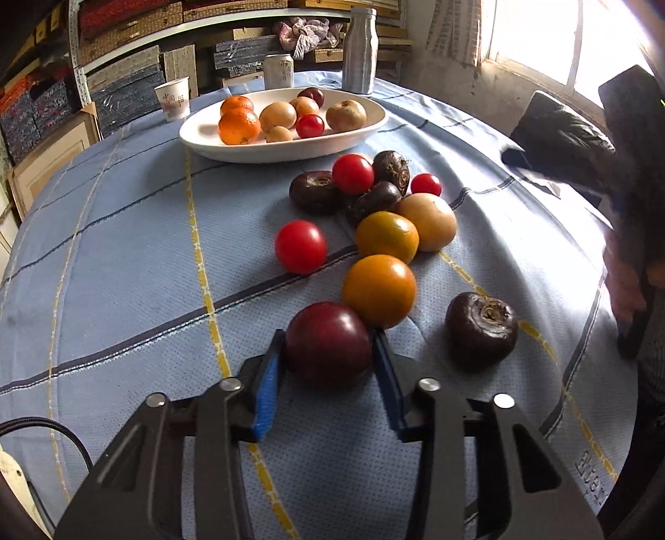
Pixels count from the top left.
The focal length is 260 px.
If the arm drove the camera straight at either of the red tomato seen at x=300, y=246 or the dark red plum at the same speed, which would leave more time to stop before impact?
A: the dark red plum
B: the red tomato
B
If the tan fruit seen at x=430, y=216 were nudged slightly to the right in the image, would the gap between it and the dark red plum in the photo shrink?
A: no
B: yes
A
If the dark red plum and the tan fruit seen at x=430, y=216 were lined up directly in front of the lens without changing how far each is from it, which would be at least partly hidden, the tan fruit seen at x=430, y=216 or the dark red plum?
A: the tan fruit
B: the dark red plum
A
A tight bounding box around the dark red plum must grow to also include the paper cup. Which side edge has to be pushed outward, the left or right one?
A: left
B: right
A
If you ran a tape measure from the lens to each object, which of the paper cup or the tan fruit seen at x=430, y=216 would give the smaller reading?
A: the paper cup
B: the tan fruit
B
Picture a shutter sliding down over the image from the top. Which gets covered first: the red tomato seen at x=300, y=246 or the dark red plum?
A: the red tomato
B: the dark red plum
A
